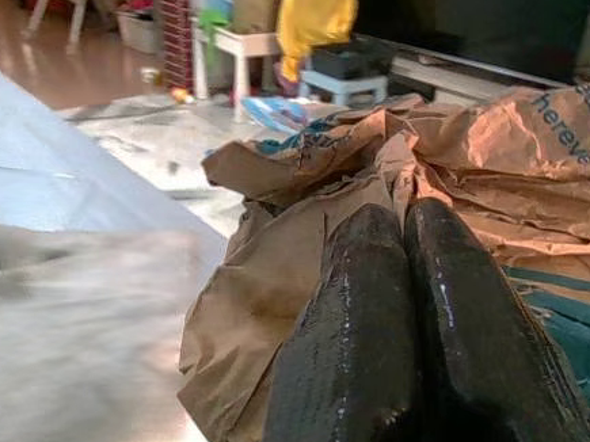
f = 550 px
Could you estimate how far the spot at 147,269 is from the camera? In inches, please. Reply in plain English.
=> The spot at 147,269 sits 11.8 in from the camera.
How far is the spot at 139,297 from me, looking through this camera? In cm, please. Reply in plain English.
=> In this image, the depth of the spot at 139,297 is roughly 28.2 cm.
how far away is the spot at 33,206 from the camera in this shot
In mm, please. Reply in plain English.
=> In camera coordinates, the spot at 33,206 has a depth of 363 mm.
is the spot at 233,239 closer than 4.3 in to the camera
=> Nope.
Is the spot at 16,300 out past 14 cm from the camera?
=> Yep.
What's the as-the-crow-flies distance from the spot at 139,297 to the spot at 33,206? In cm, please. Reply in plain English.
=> Going straight from the spot at 139,297 to the spot at 33,206 covers 12.8 cm.
